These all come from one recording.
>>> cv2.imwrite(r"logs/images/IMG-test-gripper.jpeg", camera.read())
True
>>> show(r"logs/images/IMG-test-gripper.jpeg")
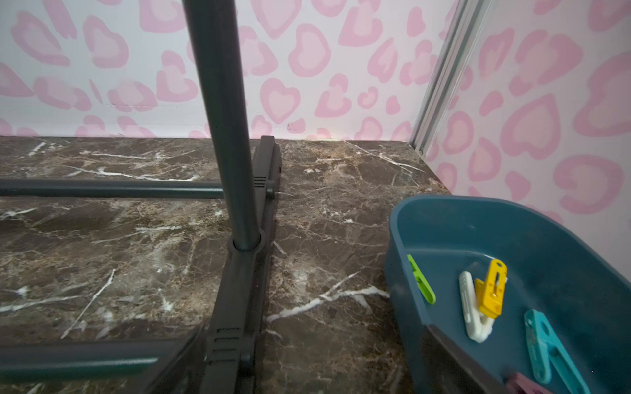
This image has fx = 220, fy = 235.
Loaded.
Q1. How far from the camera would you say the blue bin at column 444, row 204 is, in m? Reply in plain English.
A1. About 0.216 m.

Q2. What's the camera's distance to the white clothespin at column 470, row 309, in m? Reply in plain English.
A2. Roughly 0.190 m.

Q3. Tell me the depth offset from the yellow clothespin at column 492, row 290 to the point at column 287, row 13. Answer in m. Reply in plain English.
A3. 0.151 m farther.

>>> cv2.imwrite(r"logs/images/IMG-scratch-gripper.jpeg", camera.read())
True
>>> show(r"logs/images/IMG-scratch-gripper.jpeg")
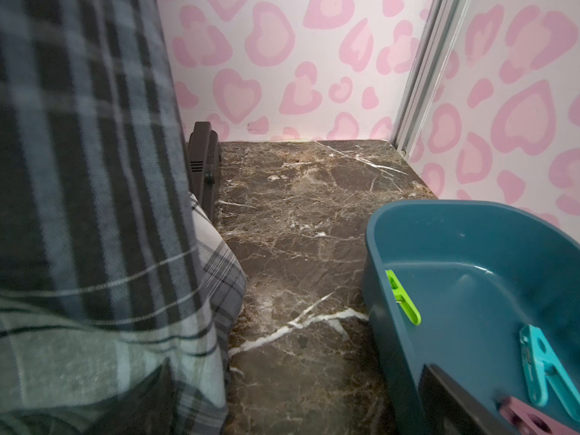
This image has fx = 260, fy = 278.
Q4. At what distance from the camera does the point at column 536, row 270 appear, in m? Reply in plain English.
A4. I'd estimate 0.209 m.

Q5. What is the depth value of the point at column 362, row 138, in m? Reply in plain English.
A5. 0.479 m from the camera.

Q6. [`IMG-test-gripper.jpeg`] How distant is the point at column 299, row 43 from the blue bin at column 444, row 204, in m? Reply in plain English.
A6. Straight line: 0.321 m.

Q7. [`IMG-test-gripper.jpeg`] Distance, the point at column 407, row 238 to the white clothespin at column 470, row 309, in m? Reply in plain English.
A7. They're about 0.074 m apart.

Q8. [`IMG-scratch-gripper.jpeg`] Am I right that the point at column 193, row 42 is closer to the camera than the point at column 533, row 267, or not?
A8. Nope

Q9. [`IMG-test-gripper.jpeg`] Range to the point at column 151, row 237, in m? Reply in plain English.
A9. 0.235 m or so.

